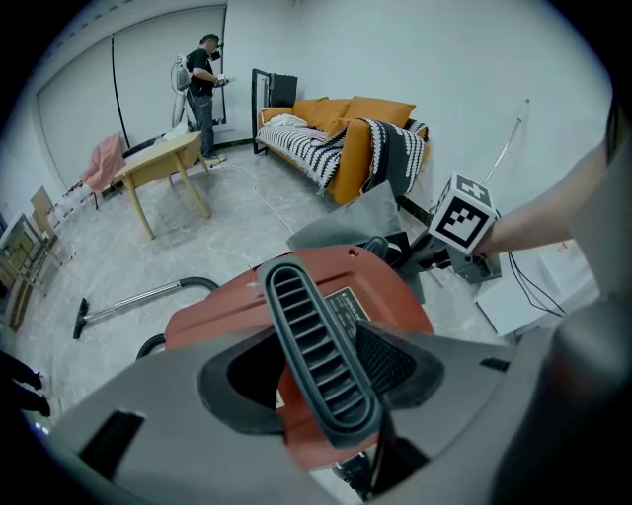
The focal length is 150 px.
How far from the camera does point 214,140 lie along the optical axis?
1809 millimetres

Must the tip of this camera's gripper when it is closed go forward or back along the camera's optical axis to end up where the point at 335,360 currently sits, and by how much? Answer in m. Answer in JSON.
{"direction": "back", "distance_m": 0.022}

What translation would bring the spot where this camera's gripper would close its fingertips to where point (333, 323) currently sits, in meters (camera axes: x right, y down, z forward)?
(0.002, -0.004, -0.011)

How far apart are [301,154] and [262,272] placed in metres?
0.932

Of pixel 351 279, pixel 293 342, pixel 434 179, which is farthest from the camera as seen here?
pixel 434 179

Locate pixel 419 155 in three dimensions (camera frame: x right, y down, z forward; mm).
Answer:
(572, -558, 672)

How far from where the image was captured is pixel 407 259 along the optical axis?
0.823 ft

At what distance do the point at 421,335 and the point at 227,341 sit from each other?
0.367ft

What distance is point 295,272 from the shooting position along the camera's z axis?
0.114m

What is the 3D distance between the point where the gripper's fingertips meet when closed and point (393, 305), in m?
0.061

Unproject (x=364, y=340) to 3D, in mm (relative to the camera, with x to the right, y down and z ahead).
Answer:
(34, 65, 99)

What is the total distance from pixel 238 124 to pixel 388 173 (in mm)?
2635

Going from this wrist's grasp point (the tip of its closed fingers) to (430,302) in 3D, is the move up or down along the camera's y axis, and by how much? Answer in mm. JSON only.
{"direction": "down", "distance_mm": 186}

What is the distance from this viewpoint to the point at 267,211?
0.891m

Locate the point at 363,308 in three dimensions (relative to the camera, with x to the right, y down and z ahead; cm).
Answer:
(3.9, 4.8, 12.3)

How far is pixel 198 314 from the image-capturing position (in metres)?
0.110

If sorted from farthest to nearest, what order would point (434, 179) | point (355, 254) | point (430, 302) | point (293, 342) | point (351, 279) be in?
point (434, 179), point (430, 302), point (355, 254), point (351, 279), point (293, 342)

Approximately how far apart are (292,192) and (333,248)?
102.9 centimetres

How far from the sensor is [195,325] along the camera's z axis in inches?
4.01

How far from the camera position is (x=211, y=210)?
0.855m

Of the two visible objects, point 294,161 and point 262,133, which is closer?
point 294,161

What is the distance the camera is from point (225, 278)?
57.5cm

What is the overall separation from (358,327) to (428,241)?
0.213 m

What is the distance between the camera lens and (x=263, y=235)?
758mm

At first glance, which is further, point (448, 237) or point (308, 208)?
point (308, 208)

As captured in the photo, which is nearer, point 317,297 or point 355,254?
point 317,297

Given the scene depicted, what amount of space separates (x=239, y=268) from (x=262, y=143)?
1.617m
